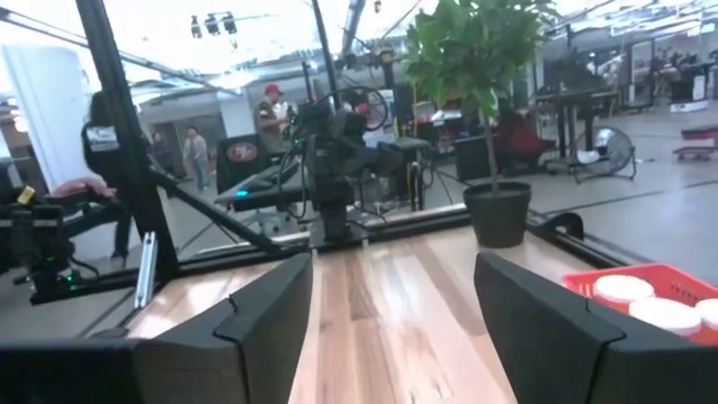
Distance of the basket seen at (673, 275) from the lens? -> 0.38 meters or so.
Measure the straight-line distance from the basket seen at (673, 275) to the surface at (250, 83). -> It's about 4.02 meters.
The surface at (250, 83) vs the surface at (314, 286): is the first one nearer the camera? -> no
Camera distance of the surface at (582, 175)? -> Maybe 4.06 meters.
How much distance separates the camera from the surface at (248, 55)? -> Roughly 3.80 meters.
